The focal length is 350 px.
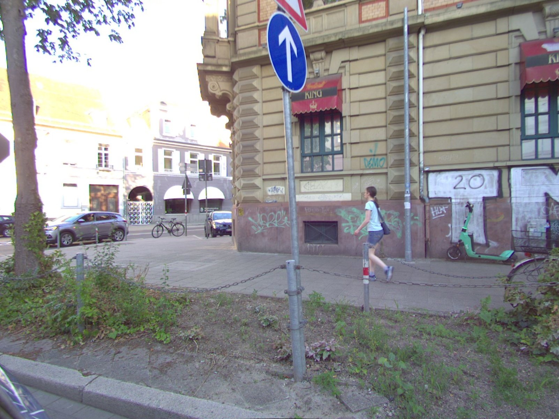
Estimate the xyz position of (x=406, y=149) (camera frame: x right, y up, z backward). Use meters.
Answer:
(2.72, 1.24, -7.39)

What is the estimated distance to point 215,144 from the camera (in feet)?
133

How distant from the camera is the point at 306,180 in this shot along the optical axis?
28.7 feet

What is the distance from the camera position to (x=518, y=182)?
272 inches

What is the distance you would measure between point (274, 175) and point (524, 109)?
5674 millimetres

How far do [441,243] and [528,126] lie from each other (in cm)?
287

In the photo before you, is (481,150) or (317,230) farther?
(317,230)

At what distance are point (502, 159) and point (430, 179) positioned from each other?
139 centimetres

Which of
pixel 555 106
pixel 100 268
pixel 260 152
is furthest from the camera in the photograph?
pixel 260 152

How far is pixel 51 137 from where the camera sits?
2887 centimetres

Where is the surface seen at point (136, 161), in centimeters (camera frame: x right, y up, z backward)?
(-1595, 521, -3917)

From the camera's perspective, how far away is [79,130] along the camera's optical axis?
29.7m

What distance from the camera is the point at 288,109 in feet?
8.90

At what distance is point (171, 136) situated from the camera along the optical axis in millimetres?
36315

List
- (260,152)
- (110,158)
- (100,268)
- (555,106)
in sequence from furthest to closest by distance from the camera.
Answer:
(110,158) > (260,152) > (100,268) > (555,106)

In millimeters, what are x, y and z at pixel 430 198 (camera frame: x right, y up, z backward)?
(3257, 220, -7470)

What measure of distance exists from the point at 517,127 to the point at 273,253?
236 inches

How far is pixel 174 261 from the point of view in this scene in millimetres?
8511

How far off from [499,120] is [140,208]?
32.6m

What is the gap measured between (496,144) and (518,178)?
0.80 metres

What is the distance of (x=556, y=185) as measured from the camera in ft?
21.9

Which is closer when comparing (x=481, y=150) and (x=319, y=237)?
(x=481, y=150)

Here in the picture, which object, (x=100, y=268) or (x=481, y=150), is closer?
(x=481, y=150)
